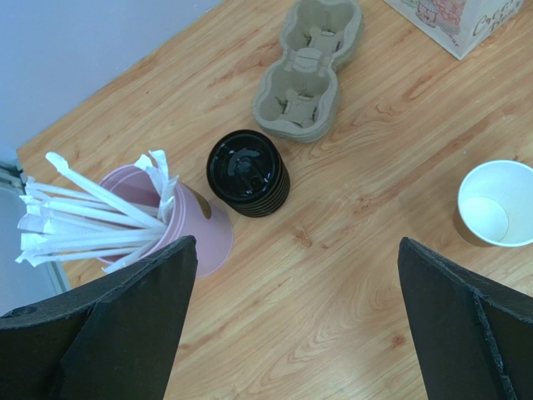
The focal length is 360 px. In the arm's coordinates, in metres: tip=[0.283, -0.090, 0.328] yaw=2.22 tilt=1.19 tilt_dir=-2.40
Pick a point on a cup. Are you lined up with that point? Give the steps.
Cup: at (506, 198)
Spot straight below the gripper: (352, 295)
Offset right in the image ~ 0.182 m
Offset up in the image ~ 0.106 m
Image right, in the arm's axes = (cos(yaw), sin(yaw)) = (cos(2.22), sin(2.22)) = (-0.605, 0.797)
Image up, in the arm's axes = (-sin(yaw), cos(yaw)) = (-0.797, -0.605)
Move = offset right * image right + offset up * image up = 0.182 * (-0.605, 0.797) + 0.106 * (-0.797, -0.605) = (-0.195, 0.081) m
Goal = tip + move = (0.283, -0.090) + (-0.195, 0.081) = (0.088, -0.009) m
Distance to move = sqrt((-0.195)**2 + 0.081**2) = 0.211 m
Lined up (within 0.02 m)? 0.211 >= 0.02, so no
